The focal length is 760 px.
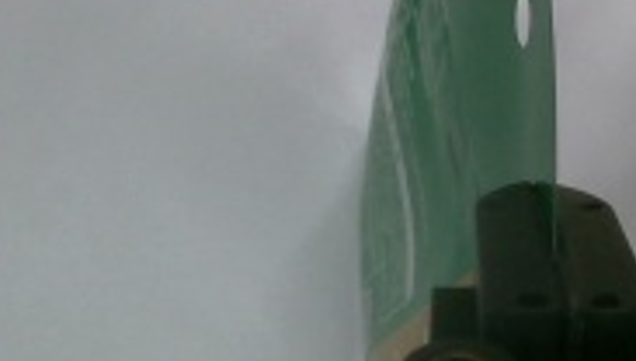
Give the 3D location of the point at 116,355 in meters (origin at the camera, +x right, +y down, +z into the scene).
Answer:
(-0.072, 0.066, 0.298)

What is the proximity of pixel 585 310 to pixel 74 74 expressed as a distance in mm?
277

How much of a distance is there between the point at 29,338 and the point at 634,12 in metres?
0.30

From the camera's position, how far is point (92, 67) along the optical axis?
1.053 ft

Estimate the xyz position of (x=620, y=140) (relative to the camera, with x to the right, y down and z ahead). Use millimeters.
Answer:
(142, -19, 337)

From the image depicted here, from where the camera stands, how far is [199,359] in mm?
300

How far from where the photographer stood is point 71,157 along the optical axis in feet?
1.02

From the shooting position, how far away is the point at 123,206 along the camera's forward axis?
1.016 ft

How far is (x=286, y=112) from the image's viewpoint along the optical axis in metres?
0.32

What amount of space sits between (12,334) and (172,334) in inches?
2.15

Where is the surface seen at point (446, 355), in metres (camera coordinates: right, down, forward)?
(0.013, 0.018, 0.074)

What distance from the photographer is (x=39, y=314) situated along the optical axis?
0.30 metres

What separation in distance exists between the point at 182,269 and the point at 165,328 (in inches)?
0.91

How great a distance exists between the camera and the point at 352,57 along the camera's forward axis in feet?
1.09

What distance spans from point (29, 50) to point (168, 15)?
2.11 inches

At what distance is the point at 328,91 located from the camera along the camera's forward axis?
1.076ft

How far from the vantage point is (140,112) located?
1.045 ft
